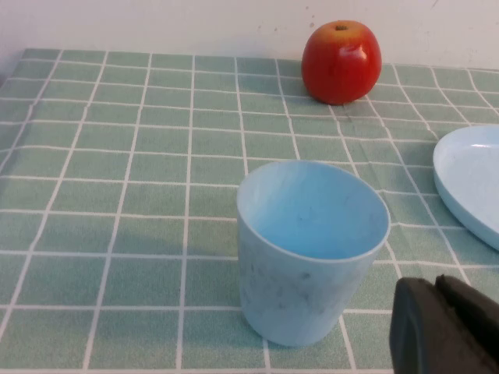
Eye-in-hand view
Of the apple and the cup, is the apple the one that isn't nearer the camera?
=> yes
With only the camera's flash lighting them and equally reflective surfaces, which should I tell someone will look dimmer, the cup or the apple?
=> the apple
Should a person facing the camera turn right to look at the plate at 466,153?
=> no
